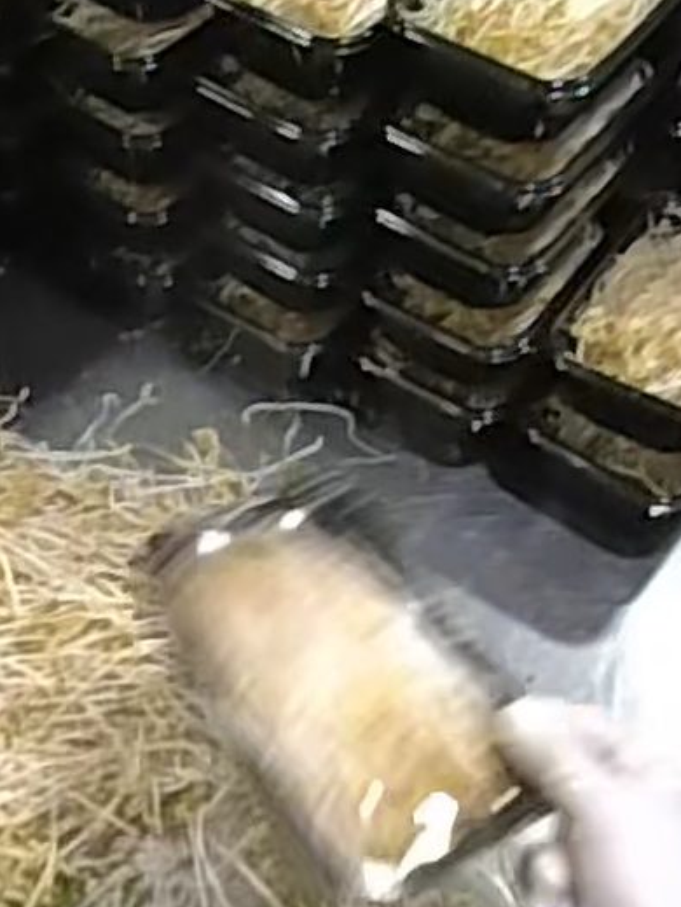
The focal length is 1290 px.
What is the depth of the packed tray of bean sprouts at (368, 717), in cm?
55.1
